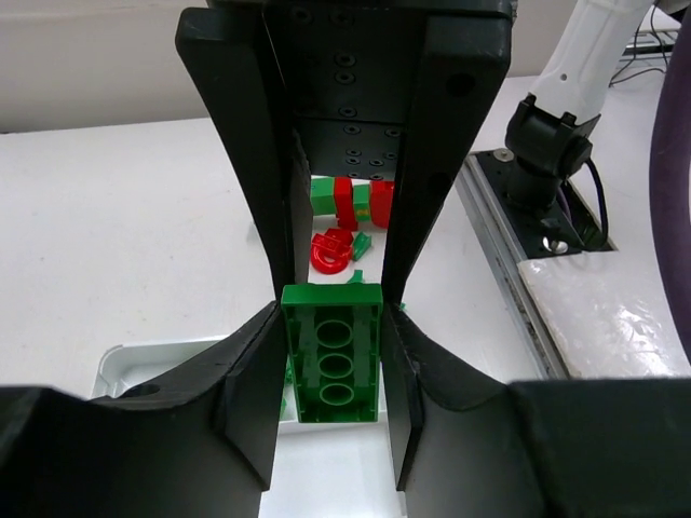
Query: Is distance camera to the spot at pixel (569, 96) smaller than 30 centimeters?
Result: No.
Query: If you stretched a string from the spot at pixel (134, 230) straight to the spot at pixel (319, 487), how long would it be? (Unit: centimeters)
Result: 37.8 centimeters.
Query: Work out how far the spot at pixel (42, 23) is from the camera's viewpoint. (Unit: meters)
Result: 0.583 meters.
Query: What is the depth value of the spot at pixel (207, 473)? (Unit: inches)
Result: 2.6 inches.
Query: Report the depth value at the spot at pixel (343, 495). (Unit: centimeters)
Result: 34.7 centimeters.
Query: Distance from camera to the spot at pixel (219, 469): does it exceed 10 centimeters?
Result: No.
